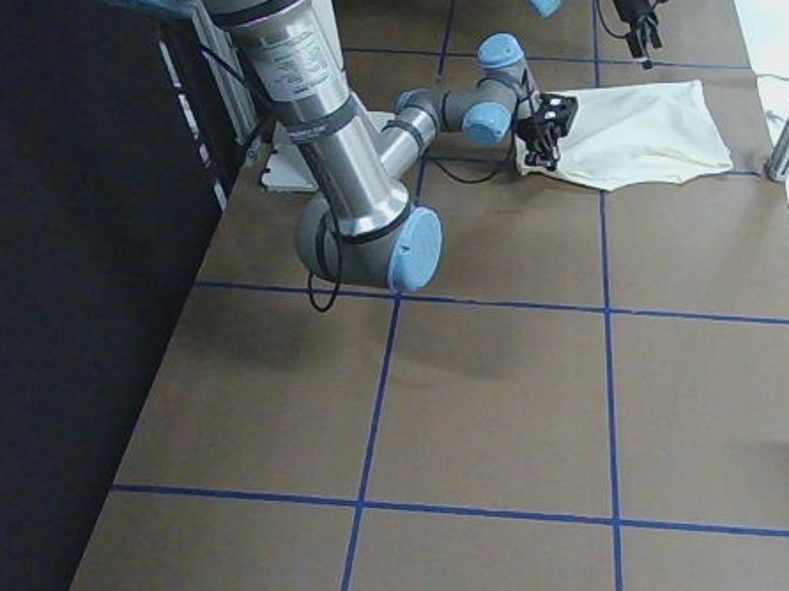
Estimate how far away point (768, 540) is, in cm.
98.5
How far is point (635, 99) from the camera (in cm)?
157.4
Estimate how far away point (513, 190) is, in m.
1.417
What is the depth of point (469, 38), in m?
1.746
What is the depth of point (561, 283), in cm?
126.8
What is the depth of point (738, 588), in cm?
94.7
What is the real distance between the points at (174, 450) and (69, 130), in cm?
50.8
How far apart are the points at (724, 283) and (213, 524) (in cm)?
100.1
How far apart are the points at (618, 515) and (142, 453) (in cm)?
76.8
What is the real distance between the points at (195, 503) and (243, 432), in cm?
13.0
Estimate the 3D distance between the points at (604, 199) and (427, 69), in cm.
60.9
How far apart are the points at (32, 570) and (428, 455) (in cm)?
58.7
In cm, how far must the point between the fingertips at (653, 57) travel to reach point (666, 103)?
11.0
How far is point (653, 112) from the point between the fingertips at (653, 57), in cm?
13.5
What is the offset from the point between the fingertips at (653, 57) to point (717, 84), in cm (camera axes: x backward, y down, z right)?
-9.2, 2.9, 18.3
